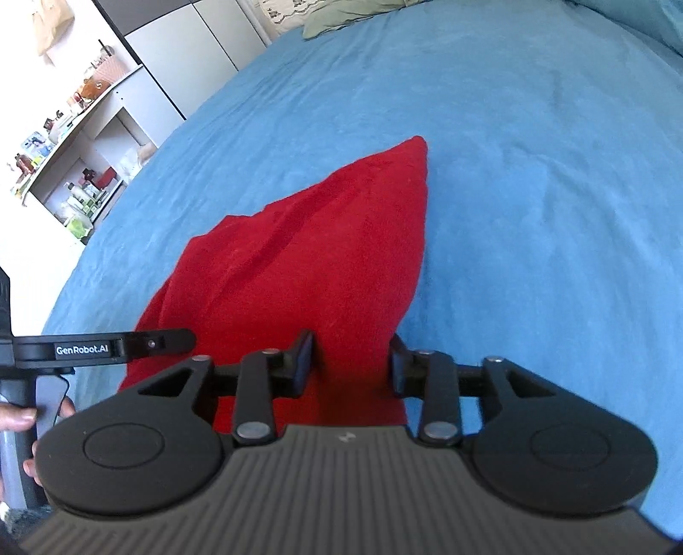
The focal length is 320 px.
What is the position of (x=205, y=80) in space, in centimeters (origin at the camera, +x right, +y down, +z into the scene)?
(-64.5, -87.4, 115.8)

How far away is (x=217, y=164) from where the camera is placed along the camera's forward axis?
442mm

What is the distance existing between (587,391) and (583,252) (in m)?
0.07

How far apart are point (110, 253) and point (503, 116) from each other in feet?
2.02

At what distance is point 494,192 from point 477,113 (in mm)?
116

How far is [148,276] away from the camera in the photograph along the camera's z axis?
32.0cm

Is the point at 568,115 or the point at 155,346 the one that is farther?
the point at 568,115

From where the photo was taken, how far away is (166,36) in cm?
90.6

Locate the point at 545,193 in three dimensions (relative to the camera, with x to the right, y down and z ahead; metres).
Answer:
(0.125, -0.048, 0.165)

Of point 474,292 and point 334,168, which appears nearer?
point 474,292

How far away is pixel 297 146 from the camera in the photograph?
1.134 ft

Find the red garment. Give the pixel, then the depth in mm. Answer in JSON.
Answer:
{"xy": [307, 255], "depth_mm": 172}

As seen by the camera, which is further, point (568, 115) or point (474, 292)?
point (568, 115)

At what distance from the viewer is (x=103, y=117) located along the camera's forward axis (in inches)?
31.23

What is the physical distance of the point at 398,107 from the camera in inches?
12.16

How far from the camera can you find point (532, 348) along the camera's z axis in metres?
0.12

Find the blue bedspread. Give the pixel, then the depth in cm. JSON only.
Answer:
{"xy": [533, 170], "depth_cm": 18.0}

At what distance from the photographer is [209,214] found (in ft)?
1.10

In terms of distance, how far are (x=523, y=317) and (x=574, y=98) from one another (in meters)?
0.24
